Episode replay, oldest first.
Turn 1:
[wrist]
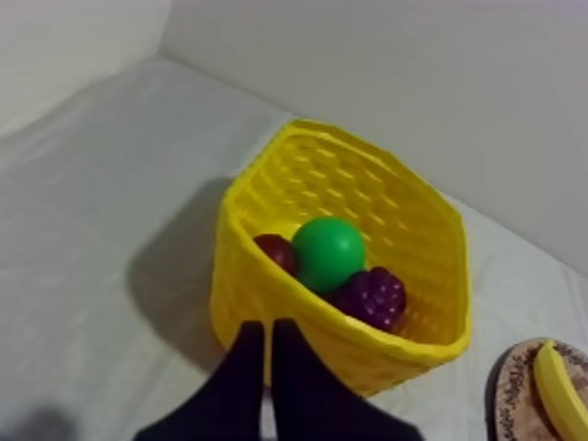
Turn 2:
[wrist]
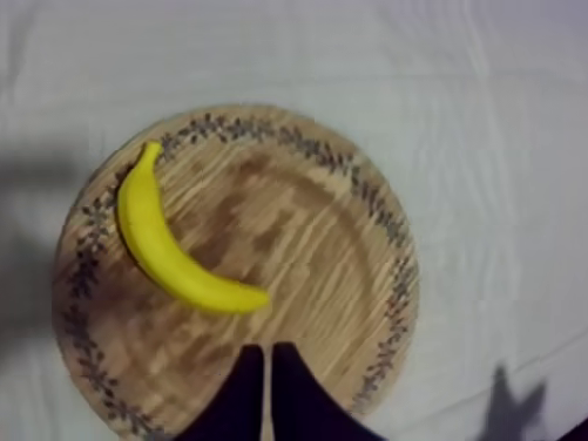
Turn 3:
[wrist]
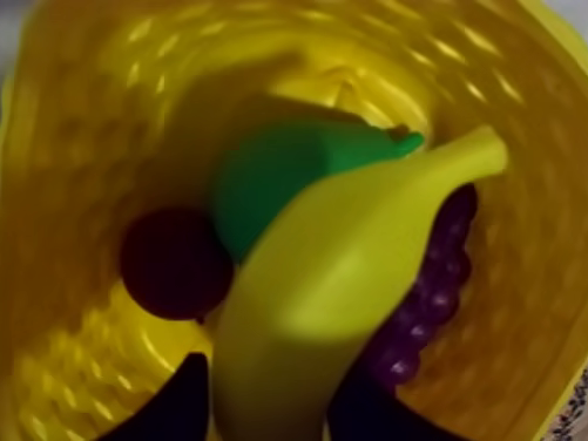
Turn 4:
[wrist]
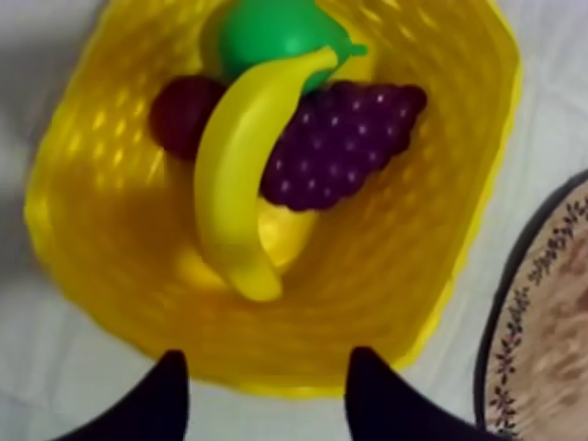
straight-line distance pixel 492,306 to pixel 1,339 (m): 0.368
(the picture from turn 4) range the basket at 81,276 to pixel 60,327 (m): 0.123
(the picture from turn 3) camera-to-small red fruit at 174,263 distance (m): 0.175
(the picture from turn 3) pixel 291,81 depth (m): 0.190
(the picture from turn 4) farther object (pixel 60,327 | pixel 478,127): pixel 60,327
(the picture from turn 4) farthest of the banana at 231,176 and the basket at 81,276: banana
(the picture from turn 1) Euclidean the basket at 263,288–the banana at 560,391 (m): 0.320
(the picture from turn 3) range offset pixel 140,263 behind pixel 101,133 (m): 0.039
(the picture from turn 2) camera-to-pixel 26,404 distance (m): 0.295
